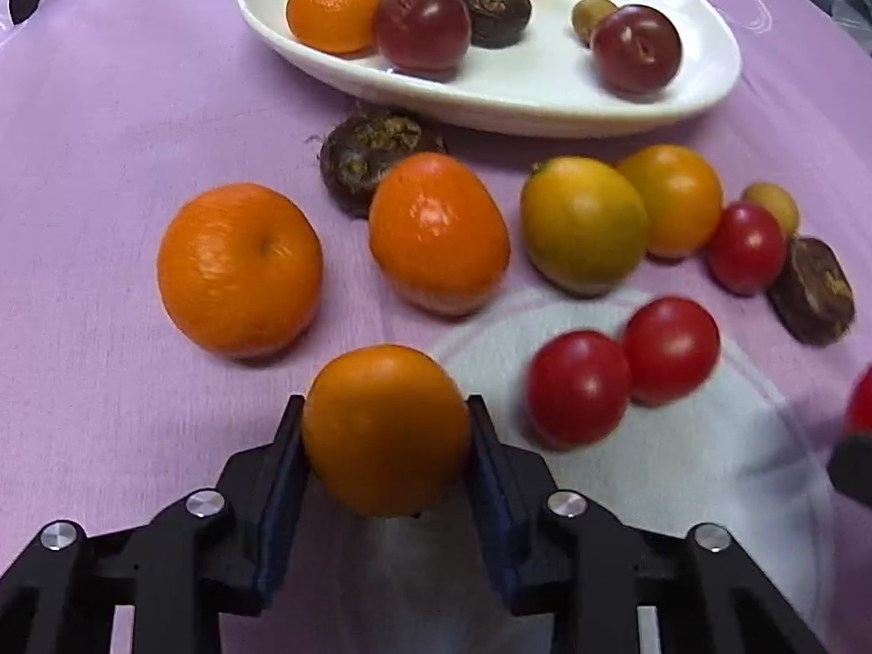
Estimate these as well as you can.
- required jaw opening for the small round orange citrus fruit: 3.5 cm
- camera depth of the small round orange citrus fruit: 9.3 cm
